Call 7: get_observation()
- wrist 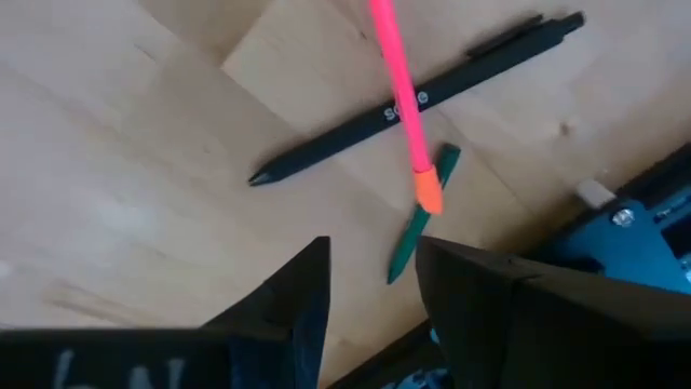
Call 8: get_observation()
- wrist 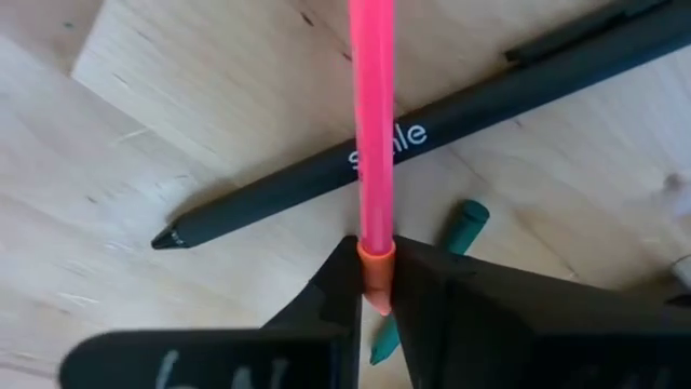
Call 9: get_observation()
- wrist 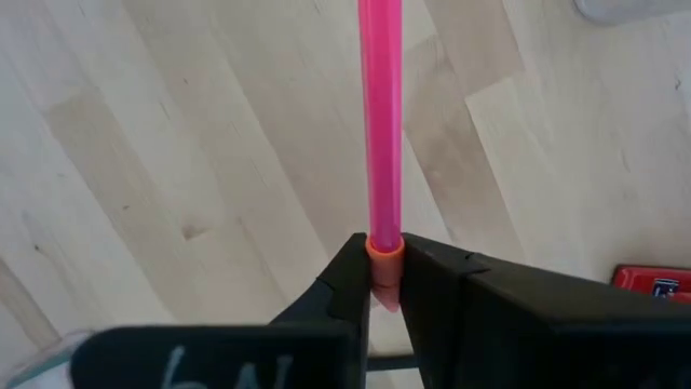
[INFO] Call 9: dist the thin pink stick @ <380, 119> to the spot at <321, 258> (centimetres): 22
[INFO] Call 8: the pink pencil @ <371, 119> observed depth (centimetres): 7
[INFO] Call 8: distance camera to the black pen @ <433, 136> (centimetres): 8
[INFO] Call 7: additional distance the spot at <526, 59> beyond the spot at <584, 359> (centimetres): 10
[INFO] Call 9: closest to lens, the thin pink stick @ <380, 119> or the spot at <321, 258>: thin pink stick @ <380, 119>
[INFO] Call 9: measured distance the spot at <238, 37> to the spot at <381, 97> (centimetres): 21
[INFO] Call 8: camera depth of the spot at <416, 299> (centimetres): 8
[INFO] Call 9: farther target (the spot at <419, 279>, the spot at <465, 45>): spot at <465, 45>
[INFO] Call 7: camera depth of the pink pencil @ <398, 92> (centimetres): 14
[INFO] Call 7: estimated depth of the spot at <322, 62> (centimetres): 14
